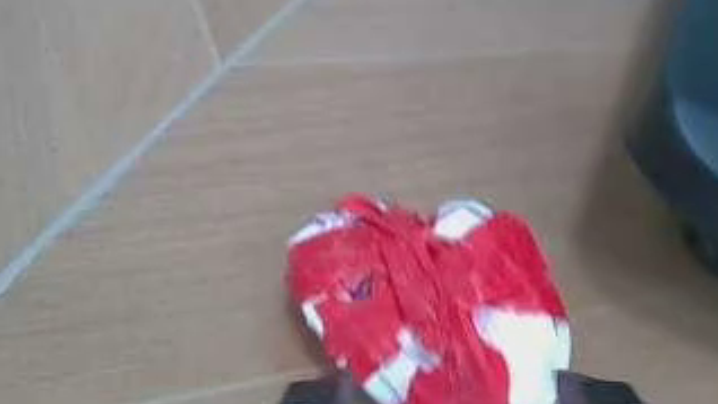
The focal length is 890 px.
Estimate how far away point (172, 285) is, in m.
0.27
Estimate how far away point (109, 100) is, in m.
0.32
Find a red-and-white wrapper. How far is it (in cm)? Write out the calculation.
Pixel: (436, 310)
Endpoints: (303, 317), (567, 327)
Size in pixels = √((567 - 303)² + (327 - 317)²) = 264 px
Real size ≈ 7.6 cm
Depth = focal length · real size / size in pixels = 890 · 7.6 / 264 = 25.6 cm
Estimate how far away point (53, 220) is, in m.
0.28
